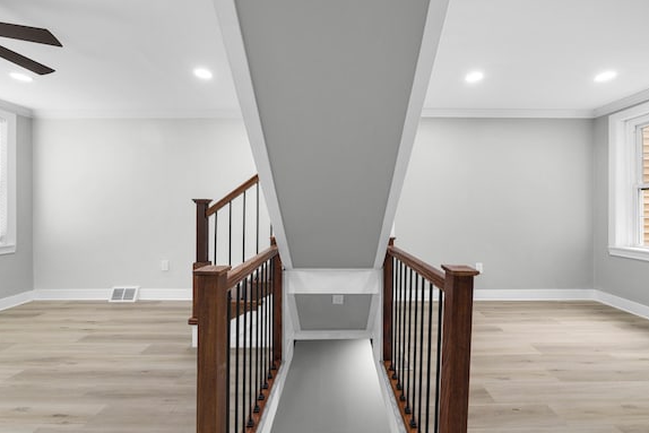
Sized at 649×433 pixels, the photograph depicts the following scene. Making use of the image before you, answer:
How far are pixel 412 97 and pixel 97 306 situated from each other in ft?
14.1

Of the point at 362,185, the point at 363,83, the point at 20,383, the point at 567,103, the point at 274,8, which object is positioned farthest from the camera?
the point at 567,103

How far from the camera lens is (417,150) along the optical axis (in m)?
4.42

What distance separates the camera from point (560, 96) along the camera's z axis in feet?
12.7

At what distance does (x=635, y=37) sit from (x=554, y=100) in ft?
4.76

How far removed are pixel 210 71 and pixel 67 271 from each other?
3.24m

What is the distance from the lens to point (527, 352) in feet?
9.40

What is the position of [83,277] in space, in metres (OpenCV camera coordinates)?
(-3.04, 0.77, 4.44)

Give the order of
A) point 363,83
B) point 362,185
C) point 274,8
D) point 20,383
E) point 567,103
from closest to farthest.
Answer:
point 274,8, point 363,83, point 362,185, point 20,383, point 567,103

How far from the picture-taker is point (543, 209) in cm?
445

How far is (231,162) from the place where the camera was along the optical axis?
14.5ft

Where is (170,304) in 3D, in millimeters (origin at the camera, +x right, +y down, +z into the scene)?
(-1844, 1055, 4209)

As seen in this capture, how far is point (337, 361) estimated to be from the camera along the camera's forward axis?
122 inches

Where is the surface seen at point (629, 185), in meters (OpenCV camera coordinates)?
(3.47, -0.35, 4.08)

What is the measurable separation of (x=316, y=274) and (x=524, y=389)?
5.10ft

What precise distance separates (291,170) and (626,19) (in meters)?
2.43

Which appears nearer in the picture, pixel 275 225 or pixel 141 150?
pixel 275 225

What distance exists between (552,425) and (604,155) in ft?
12.1

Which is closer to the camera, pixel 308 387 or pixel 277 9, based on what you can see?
pixel 277 9

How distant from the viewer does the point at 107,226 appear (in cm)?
444

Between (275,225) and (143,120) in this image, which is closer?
(275,225)

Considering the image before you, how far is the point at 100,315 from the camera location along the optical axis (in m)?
3.76

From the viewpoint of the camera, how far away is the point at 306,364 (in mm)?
3006
